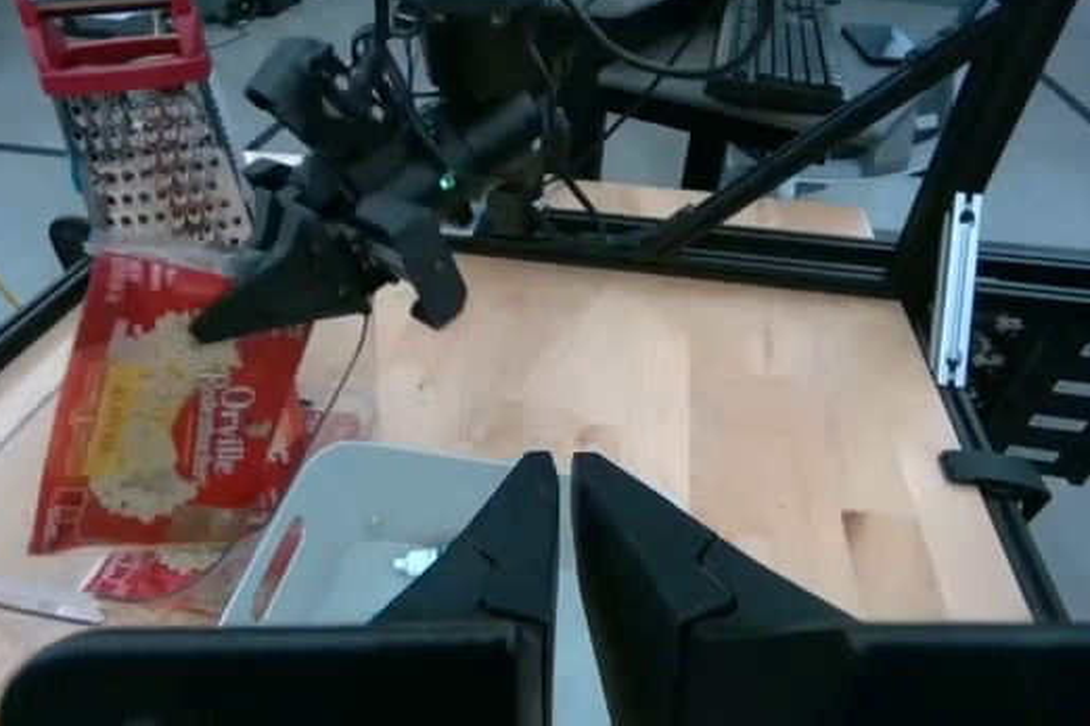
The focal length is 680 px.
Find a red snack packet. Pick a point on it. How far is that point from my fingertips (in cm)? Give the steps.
Where the fingertips would meet: at (557, 475), depth ≈ 11.0 cm
Red snack packet: at (180, 413), depth ≈ 33.4 cm
Ahead = object depth − fingertip depth = 33.4 − 11.0 = 22.4 cm
Right of the fingertips ≈ -16.6 cm
Down from the fingertips ≈ 0.9 cm
Straight-line distance = √(ahead² + right² + down²) = √(22.4² + (-16.6)² + 0.9²) = 27.9 cm
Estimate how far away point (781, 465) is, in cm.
45.7
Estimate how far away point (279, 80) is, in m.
0.28
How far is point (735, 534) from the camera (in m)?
0.42
